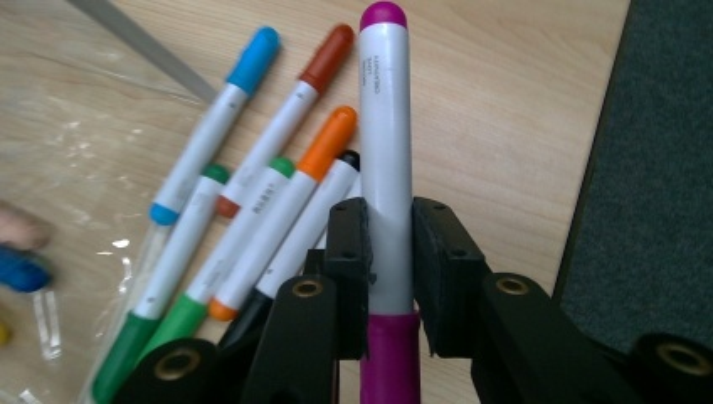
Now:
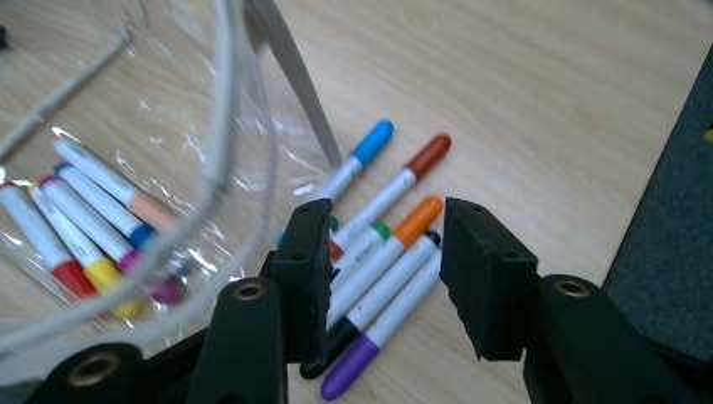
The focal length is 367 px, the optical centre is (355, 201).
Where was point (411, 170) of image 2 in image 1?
[307, 82]
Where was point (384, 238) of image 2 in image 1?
[287, 175]
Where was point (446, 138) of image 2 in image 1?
[345, 30]
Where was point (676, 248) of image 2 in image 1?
[686, 123]
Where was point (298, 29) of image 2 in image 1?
out of view
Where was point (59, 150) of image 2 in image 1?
out of view
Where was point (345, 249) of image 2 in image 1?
[240, 202]
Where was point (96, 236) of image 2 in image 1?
out of view
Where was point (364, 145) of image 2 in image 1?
[241, 66]
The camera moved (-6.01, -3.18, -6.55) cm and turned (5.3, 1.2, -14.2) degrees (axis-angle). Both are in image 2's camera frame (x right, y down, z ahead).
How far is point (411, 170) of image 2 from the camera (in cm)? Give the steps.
Match in image 1: (307, 82)
Lens distortion: small
Without the rotation = (307, 82) rotated by (-5.3, -1.2, 14.2) degrees = (326, 109)
Parallax in x = 326 - 411 = -85 px
Pixels from centre = 326 - 355 = -29 px
Depth = (focal length * move right - pixels from centre * move ahead) / parallax = (367 * (-6.01) - (-29) * (-6.55)) / (-85) = (-2205.67 - 189.95) / (-85) = -2395.62 / (-85) = 28.2 cm
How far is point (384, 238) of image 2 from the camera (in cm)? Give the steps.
Match in image 1: (287, 175)
Lens distortion: small
Without the rotation = (287, 175) rotated by (-5.3, -1.2, 14.2) degrees = (284, 192)
Parallax in x = 284 - 384 = -100 px
Pixels from centre = 284 - 355 = -71 px
Depth = (focal length * move right - pixels from centre * move ahead) / parallax = (367 * (-6.01) - (-71) * (-6.55)) / (-100) = (-2205.67 - 465.05) / (-100) = -2670.72 / (-100) = 26.7 cm
